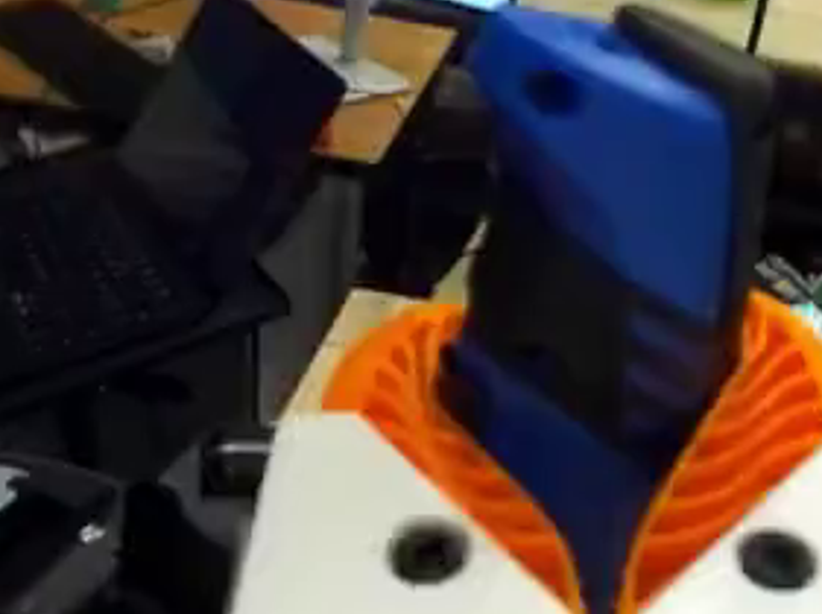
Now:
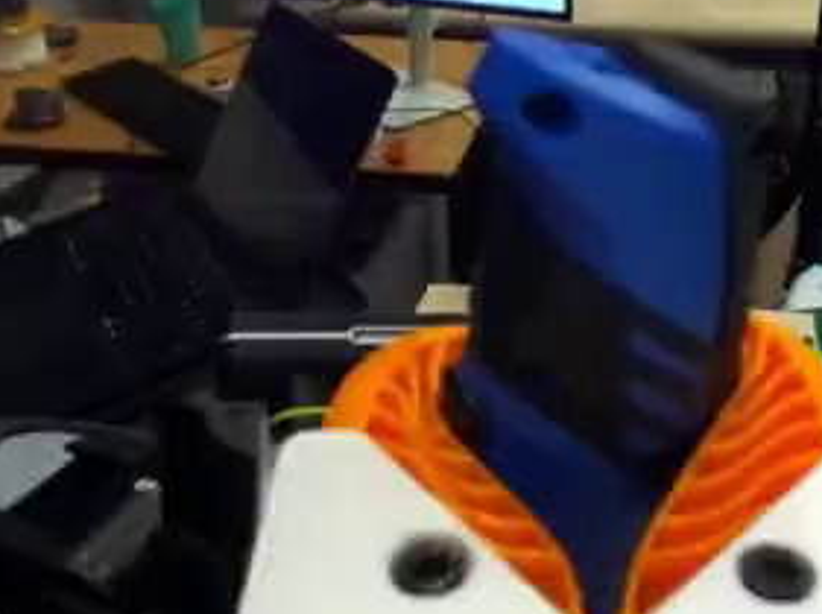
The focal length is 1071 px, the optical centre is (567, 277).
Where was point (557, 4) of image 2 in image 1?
out of view
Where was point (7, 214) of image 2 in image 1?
out of view
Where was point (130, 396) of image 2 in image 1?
[39, 379]
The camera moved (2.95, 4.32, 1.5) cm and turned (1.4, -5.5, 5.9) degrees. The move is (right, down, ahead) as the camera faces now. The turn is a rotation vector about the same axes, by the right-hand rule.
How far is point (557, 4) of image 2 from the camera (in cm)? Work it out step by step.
Same point in image 1: out of view, so can't triangulate
Depth by eye ~ 164.5 cm
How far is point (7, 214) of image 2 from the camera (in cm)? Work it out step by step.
Same point in image 1: out of view, so can't triangulate
Depth by eye ~ 395.6 cm
